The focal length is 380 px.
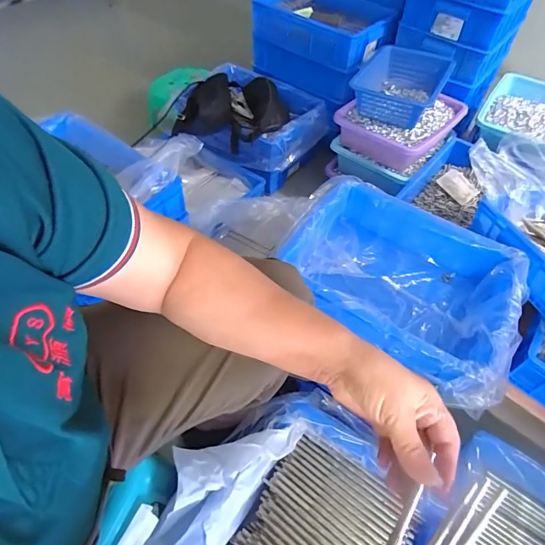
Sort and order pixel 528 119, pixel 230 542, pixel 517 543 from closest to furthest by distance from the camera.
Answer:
1. pixel 230 542
2. pixel 517 543
3. pixel 528 119

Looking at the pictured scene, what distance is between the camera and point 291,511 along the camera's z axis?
23.40 inches

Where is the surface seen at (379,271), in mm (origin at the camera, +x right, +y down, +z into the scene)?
(235, -2, 816)

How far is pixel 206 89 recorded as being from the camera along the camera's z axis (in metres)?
1.14

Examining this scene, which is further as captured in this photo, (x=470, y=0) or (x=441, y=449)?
(x=470, y=0)

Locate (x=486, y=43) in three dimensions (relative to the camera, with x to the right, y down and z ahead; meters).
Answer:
(0.615, -0.657, 1.040)

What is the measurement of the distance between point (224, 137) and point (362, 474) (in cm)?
103.2

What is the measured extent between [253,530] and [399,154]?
92.4cm

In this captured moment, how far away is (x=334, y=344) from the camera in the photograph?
1.091 ft

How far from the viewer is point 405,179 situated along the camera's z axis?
41.96 inches

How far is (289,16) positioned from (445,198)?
0.76 metres

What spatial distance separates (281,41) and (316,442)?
1.25 m

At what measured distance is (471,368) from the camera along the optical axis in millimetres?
569

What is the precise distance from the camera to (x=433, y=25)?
1113 millimetres

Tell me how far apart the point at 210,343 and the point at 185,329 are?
3.0cm

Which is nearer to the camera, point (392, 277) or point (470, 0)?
point (392, 277)

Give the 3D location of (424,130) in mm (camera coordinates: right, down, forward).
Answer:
(432, -403, 1043)

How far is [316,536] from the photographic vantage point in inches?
22.43

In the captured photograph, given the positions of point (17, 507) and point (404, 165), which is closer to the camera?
point (17, 507)

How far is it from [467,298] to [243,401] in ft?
1.77

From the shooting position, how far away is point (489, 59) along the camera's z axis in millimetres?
1082

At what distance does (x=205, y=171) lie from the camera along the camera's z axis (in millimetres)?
1249

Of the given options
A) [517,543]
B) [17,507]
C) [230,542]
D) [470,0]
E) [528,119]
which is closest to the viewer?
[17,507]
